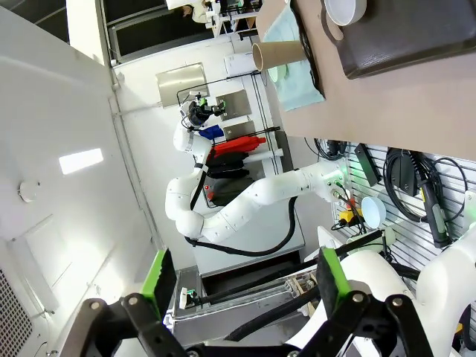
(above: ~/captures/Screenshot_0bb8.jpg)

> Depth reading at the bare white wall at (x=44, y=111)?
Depth: 2.01 m.
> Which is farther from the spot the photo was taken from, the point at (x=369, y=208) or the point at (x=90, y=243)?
My answer is the point at (x=90, y=243).
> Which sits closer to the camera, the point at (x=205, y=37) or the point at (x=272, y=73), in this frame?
The point at (x=272, y=73).
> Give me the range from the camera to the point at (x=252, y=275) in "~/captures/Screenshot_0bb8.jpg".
It's 4.91 m away.
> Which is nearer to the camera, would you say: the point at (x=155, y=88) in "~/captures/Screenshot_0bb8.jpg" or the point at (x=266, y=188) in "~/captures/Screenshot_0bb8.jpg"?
The point at (x=266, y=188) in "~/captures/Screenshot_0bb8.jpg", I think.
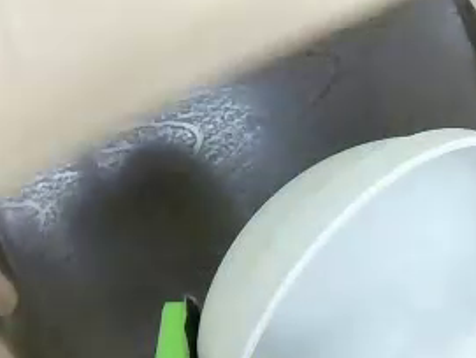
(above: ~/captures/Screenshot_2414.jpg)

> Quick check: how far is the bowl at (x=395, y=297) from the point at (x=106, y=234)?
They're about 0.25 m apart.
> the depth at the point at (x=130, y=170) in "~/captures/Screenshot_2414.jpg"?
That's 0.38 m.
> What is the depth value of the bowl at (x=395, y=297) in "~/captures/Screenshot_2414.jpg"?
It's about 0.16 m away.
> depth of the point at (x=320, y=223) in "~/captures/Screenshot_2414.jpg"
About 0.11 m.
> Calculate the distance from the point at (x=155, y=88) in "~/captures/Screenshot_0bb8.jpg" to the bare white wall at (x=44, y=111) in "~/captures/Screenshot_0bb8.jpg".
Roughly 2.34 m.
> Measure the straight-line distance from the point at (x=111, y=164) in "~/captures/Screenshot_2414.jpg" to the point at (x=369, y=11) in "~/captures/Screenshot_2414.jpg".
Estimated: 0.20 m.
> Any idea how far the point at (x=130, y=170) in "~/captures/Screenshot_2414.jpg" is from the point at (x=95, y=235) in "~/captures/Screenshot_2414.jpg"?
I get 0.05 m.
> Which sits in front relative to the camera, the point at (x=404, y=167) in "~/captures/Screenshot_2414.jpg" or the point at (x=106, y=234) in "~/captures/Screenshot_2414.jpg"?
The point at (x=404, y=167) in "~/captures/Screenshot_2414.jpg", by the look of it.
